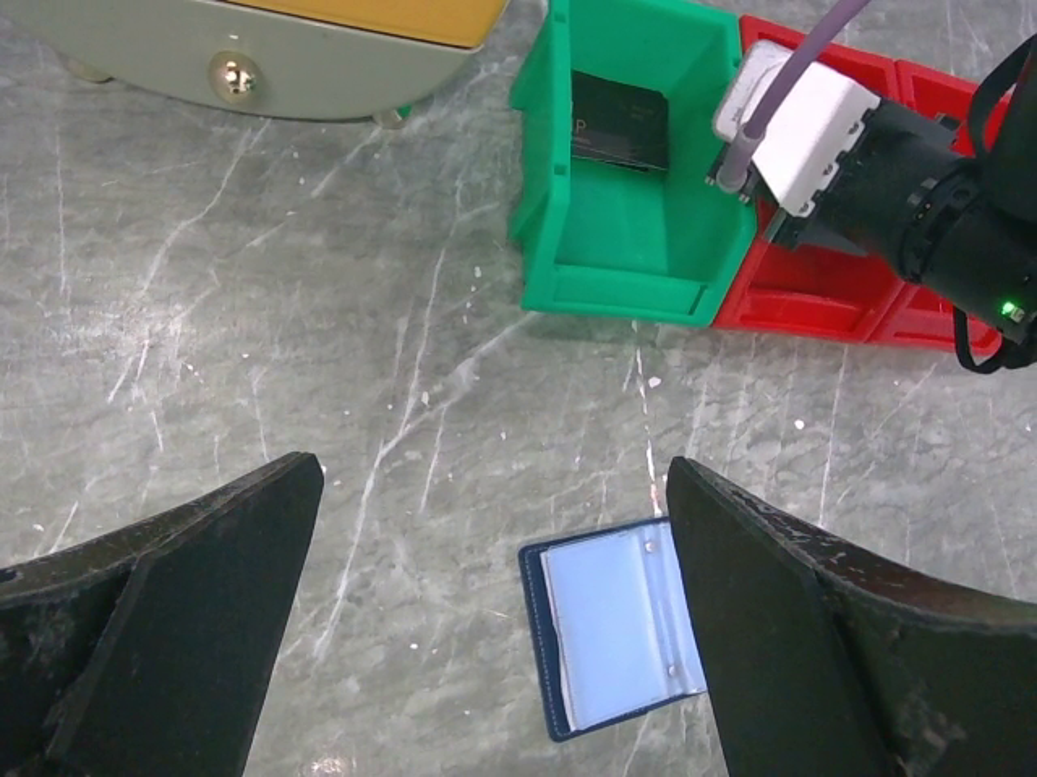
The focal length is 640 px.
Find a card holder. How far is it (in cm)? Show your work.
Position in the image: (613, 640)
Opposite edges: (589, 534), (629, 717)
Apparent size = √((629 − 589)² + (717 − 534)²) = 187 px
Actual size ≈ 10.2 cm
Depth = focal length × actual size / apparent size = 640 × 10.2 / 187 = 34.9 cm
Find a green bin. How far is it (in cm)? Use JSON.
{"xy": [618, 242], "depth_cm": 40.8}
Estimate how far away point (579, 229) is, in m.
0.40
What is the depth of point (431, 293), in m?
0.37
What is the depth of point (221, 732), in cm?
10.8
